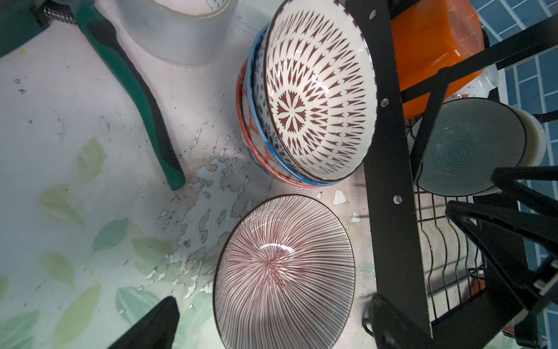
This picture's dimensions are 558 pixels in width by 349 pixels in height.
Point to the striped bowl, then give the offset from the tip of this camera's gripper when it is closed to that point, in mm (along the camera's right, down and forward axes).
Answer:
[283,272], offset (13, 22, 94)

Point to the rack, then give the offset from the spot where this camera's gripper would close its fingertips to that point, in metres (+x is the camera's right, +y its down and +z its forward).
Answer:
[388,181], offset (0.123, -0.060, 0.110)

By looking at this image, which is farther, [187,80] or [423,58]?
[423,58]

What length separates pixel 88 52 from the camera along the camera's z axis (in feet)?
0.493

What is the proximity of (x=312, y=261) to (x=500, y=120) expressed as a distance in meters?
0.256

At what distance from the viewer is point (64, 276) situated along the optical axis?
13.2 centimetres

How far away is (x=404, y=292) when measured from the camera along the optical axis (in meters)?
0.189

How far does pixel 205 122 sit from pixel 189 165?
4.0 cm

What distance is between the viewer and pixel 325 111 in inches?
7.31

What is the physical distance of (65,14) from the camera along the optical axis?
13.7cm

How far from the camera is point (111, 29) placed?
14.6 centimetres

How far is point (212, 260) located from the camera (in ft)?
0.572

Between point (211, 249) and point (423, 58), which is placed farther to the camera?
point (423, 58)

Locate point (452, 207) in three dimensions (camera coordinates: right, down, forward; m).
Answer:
(0.155, 0.013, 0.167)

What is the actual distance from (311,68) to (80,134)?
186 millimetres

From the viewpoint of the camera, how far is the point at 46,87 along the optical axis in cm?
13.8

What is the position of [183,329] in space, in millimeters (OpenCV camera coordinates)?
(-72, 105, 159)

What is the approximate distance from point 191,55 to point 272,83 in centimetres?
7.8

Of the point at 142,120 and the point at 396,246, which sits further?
the point at 396,246
